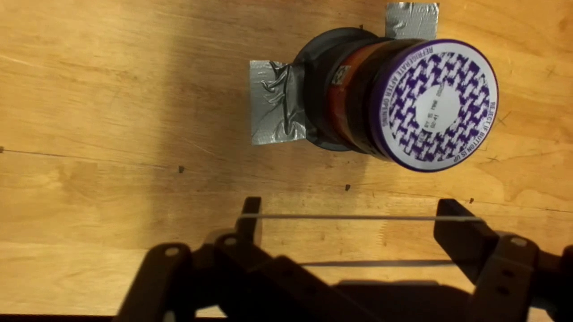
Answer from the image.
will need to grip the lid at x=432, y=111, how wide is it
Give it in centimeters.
Looks like 6.5 cm.
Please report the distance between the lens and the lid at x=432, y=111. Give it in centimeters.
15.9 cm.
